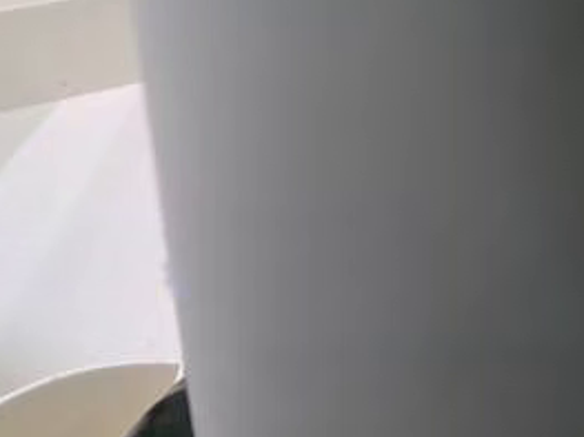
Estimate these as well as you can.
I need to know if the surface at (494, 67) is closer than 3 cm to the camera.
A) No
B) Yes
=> A) No
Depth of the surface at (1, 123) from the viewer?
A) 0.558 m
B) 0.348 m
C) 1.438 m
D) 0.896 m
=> B) 0.348 m
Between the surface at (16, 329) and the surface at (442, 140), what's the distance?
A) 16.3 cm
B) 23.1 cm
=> B) 23.1 cm
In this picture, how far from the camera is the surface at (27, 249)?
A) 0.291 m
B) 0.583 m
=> A) 0.291 m
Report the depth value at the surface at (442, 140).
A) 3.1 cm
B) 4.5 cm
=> B) 4.5 cm
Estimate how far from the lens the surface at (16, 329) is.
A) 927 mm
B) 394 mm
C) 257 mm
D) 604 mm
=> C) 257 mm
